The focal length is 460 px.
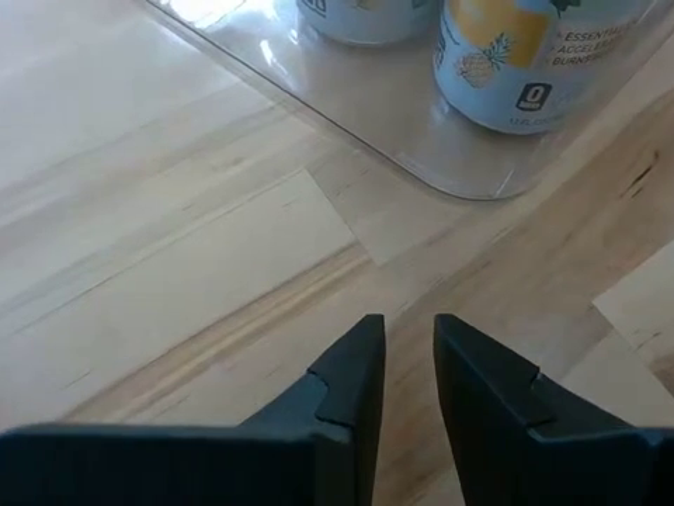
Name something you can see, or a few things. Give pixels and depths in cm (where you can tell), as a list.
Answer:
- clear bin [461, 174]
- pineapple-printed can [518, 63]: 11.8 cm

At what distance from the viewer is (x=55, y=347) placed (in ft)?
0.427

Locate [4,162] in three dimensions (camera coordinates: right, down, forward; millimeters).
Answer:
(-107, -29, 156)

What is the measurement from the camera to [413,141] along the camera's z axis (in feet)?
0.504

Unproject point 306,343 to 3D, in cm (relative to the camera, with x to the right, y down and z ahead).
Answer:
(-0.8, 2.5, 12.7)

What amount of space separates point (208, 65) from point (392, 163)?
0.257 ft

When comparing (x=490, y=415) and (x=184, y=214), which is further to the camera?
(x=184, y=214)

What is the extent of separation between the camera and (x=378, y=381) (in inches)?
3.13

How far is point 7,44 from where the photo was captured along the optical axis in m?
0.177

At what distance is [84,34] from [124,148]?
5.7 cm

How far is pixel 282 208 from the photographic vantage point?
0.475 ft

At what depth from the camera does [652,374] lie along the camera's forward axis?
11.9cm

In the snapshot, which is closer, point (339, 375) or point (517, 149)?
point (339, 375)

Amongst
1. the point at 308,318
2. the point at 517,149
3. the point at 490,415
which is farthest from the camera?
the point at 517,149

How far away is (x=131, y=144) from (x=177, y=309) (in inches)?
2.44

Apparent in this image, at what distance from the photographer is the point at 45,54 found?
17.4 centimetres

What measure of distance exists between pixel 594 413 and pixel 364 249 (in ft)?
0.285

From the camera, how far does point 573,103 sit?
0.135 metres
